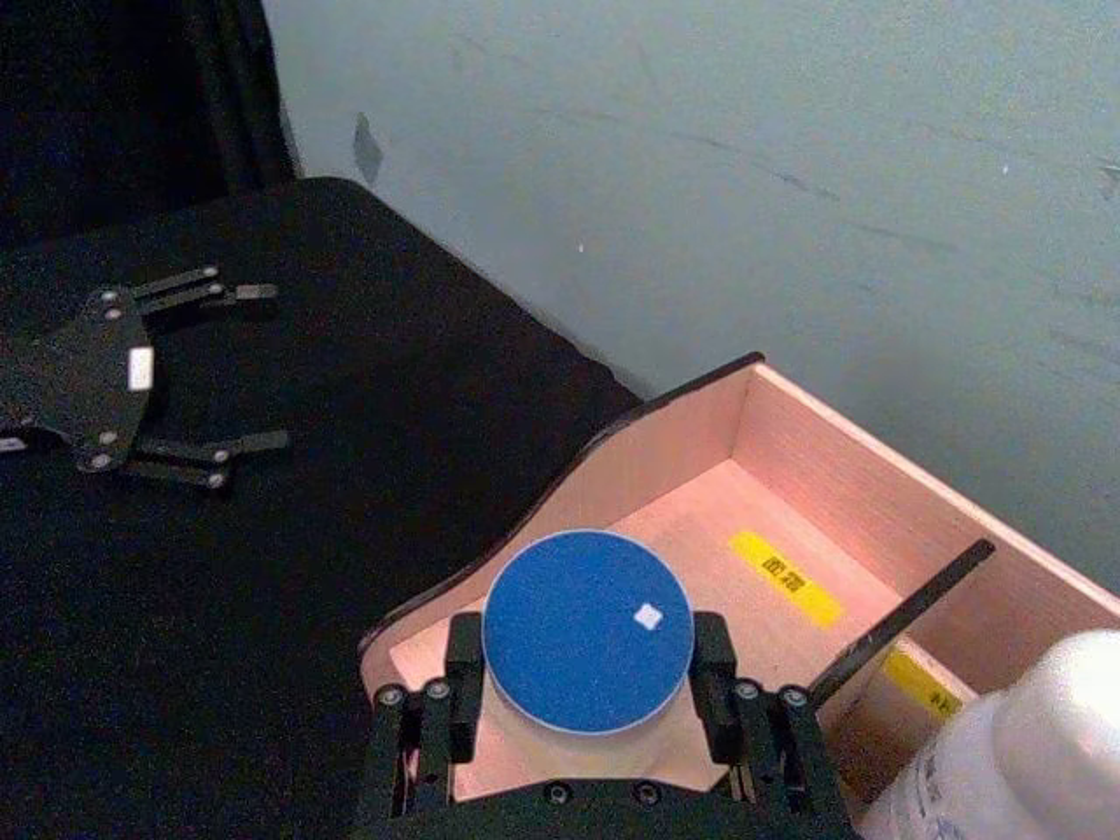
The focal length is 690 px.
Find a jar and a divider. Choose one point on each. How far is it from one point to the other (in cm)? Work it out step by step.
Jar: pixel (587, 632), depth ~ 15.1 cm
Divider: pixel (902, 613), depth ~ 20.3 cm
Difference in the image plane ~ 9.6 cm
Depth difference = 20.3 - 15.1 = 5.2 cm
Total distance = sqrt(difference in the image plane**2 + depth difference**2) = sqrt(9.6**2 + 5.2**2) = 10.9 cm
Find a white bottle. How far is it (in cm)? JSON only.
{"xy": [1015, 755], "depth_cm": 13.2}
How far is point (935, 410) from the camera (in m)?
0.314
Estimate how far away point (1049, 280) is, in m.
0.254
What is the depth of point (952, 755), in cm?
15.0
